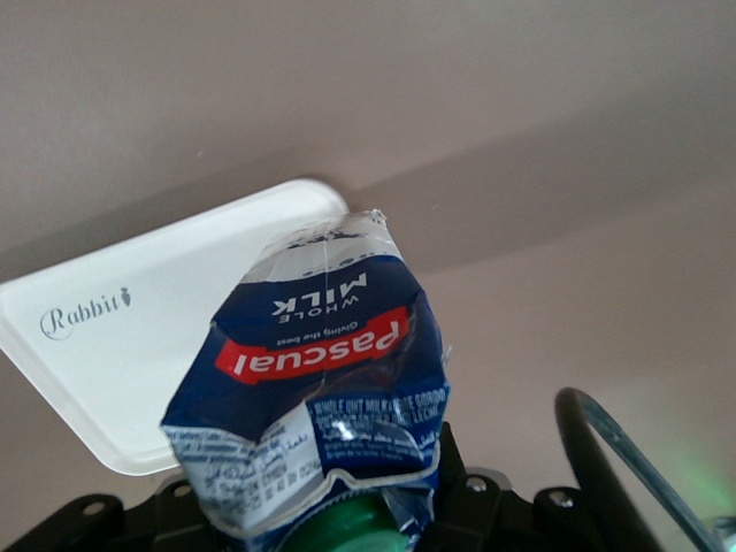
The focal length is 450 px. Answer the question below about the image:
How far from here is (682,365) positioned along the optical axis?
1.379ft

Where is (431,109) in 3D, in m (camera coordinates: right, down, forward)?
(0.042, -0.117, 0.309)

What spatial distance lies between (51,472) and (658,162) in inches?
24.16

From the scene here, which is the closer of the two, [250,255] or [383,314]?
[383,314]

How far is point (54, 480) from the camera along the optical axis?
445 mm

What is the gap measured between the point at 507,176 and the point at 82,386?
1.320ft

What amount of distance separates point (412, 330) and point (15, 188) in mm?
340

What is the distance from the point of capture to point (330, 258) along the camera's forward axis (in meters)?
0.194

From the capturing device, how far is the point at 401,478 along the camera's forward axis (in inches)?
4.04

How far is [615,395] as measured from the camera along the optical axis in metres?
0.434

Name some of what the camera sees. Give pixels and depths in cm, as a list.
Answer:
- carton (316, 392): 10.8 cm
- tray (139, 346): 37.6 cm

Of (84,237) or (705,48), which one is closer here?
(705,48)

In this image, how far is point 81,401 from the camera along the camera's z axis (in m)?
0.399

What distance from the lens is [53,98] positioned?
11.63 inches

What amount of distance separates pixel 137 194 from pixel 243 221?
79mm

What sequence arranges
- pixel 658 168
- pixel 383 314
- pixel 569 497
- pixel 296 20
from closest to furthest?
pixel 569 497
pixel 383 314
pixel 296 20
pixel 658 168

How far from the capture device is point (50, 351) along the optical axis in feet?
1.225

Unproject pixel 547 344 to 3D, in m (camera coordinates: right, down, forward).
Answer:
(0.161, 0.061, 0.403)
